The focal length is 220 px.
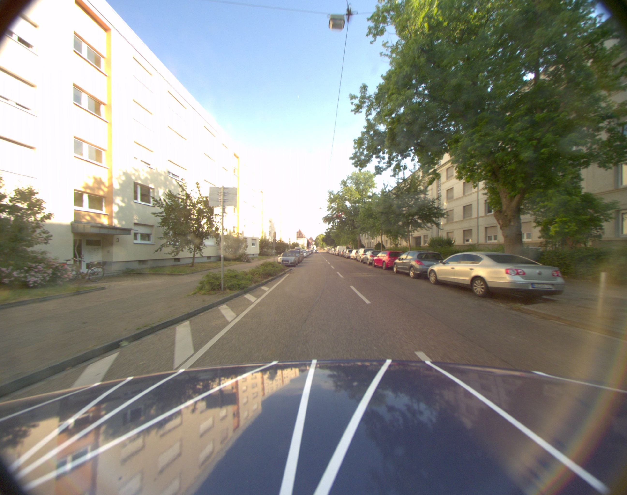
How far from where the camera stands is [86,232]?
10989 millimetres

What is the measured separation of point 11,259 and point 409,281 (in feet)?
51.9

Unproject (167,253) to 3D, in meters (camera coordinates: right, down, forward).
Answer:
(-11.75, 0.32, 17.56)

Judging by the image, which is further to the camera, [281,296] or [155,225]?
[155,225]

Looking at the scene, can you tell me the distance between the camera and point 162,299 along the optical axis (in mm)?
7392

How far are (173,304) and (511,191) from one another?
48.0 ft

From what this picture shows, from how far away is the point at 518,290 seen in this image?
19.2 ft

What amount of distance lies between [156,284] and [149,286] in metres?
0.76

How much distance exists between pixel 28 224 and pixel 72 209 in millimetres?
3289

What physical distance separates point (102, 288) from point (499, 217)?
19.1 meters

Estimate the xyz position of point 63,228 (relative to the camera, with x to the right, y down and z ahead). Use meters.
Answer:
(-12.30, -1.06, 10.78)

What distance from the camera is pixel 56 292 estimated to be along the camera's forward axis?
25.6ft

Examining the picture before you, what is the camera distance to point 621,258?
26.1 feet

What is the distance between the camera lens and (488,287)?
21.7ft

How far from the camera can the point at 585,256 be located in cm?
909

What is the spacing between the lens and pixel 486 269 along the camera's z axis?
22.2ft

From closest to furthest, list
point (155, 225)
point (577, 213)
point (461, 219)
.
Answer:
point (577, 213) → point (155, 225) → point (461, 219)

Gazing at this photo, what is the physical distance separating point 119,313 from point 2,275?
5.02 m

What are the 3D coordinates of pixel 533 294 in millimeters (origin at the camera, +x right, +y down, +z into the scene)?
(5733, 1153, 5767)

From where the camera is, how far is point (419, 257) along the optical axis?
11388 millimetres

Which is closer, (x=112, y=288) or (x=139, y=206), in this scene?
(x=112, y=288)

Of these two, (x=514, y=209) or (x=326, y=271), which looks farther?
(x=326, y=271)

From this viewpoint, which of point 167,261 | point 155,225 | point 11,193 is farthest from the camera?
point 167,261
